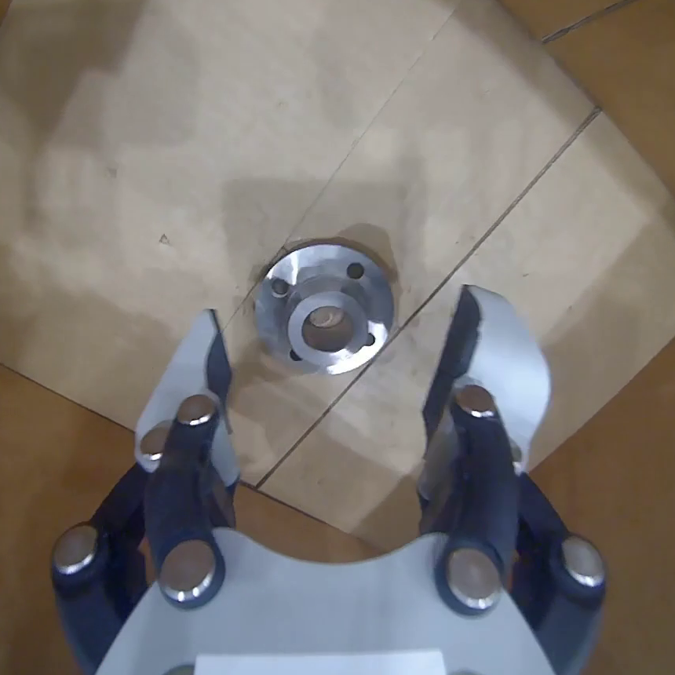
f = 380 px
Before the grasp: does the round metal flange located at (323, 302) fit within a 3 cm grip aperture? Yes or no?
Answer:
No
